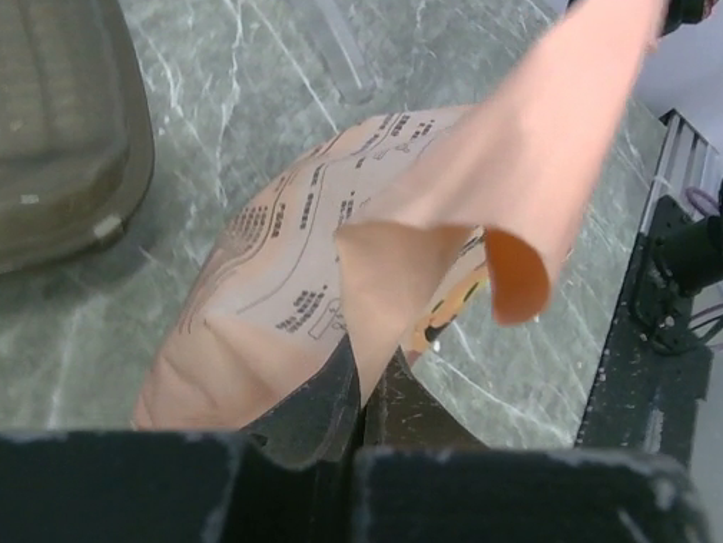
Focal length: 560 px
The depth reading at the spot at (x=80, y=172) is 0.236 m.
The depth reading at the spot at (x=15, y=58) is 0.253 m.
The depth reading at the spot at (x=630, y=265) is 0.540 m.
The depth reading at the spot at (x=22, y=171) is 0.224 m.
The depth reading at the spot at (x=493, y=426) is 0.384 m.
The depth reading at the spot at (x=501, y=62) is 0.578 m.
